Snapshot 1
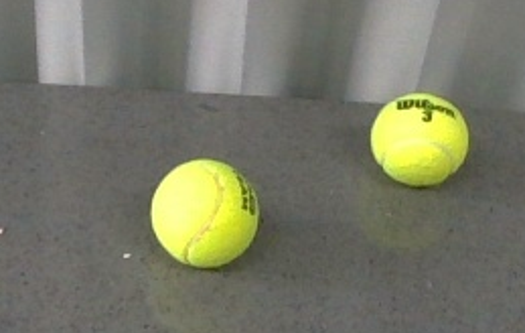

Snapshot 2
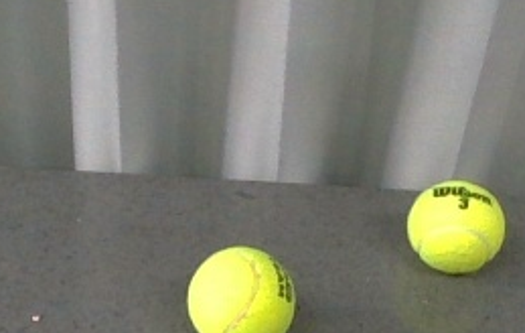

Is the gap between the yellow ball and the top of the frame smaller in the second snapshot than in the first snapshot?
No.
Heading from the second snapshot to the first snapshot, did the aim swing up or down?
Down.
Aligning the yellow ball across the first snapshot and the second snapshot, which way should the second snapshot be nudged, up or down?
Up.
